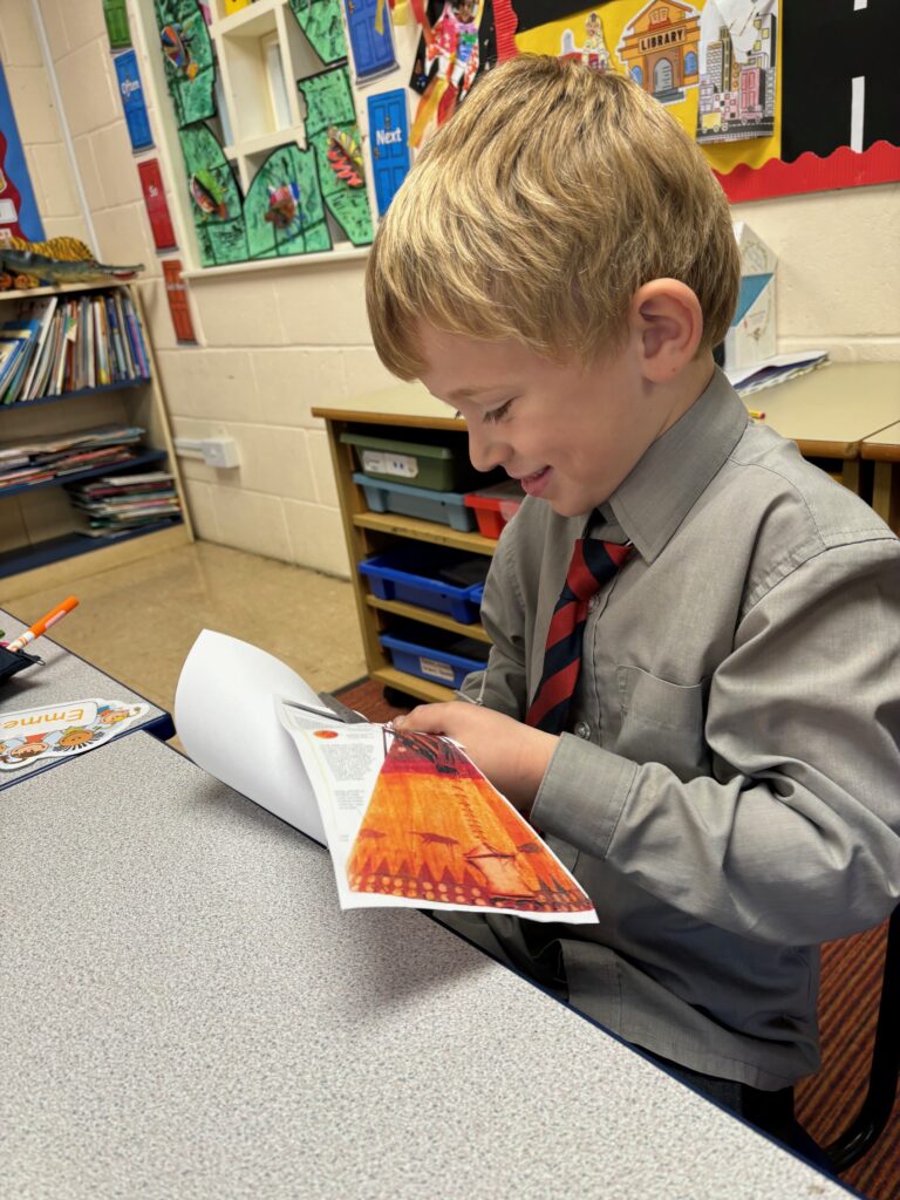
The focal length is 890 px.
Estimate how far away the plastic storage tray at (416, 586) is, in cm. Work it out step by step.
Opposite edges: (359, 563), (482, 597)
True size parallel to the image plane ≈ 29.7 cm
Size in pixels = √((482 - 359)² + (597 - 563)²) = 128 px
Distance = focal length × true size / size in pixels = 890 × 29.7 / 128 = 206.5 cm
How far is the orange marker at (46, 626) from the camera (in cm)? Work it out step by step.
Opposite edges: (10, 650), (77, 599)
True size parallel to the image plane ≈ 10.1 cm
Size in pixels = √((77 - 10)² + (650 - 599)²) = 84 px
Distance = focal length × true size / size in pixels = 890 × 10.1 / 84 = 107.0 cm
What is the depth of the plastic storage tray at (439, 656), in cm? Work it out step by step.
Opposite edges: (380, 634), (484, 669)
True size parallel to the image plane ≈ 26.2 cm
Size in pixels = √((484 - 380)² + (669 - 634)²) = 110 px
Distance = focal length × true size / size in pixels = 890 × 26.2 / 110 = 212.0 cm
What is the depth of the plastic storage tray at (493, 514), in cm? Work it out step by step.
Opposite edges: (473, 516), (523, 493)
True size parallel to the image plane ≈ 10.9 cm
Size in pixels = √((523 - 473)² + (516 - 493)²) = 55 px
Distance = focal length × true size / size in pixels = 890 × 10.9 / 55 = 176.4 cm
